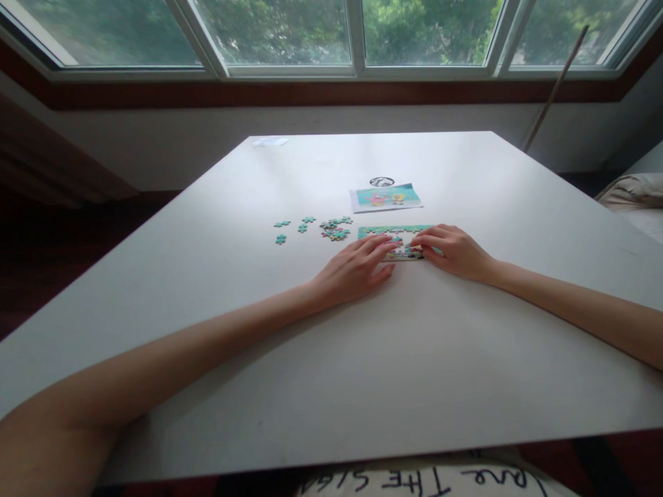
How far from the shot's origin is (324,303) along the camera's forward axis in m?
0.26

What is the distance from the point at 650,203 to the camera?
662mm

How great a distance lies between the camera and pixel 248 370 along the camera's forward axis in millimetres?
257

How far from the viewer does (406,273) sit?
0.907ft

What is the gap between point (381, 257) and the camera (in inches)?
10.81

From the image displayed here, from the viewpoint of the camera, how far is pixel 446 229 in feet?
0.89

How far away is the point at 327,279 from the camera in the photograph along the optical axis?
0.27 meters

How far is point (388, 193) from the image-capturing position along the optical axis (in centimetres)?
45.1

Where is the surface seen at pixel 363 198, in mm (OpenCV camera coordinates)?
(71, -143, 455)

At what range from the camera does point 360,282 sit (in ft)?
0.88
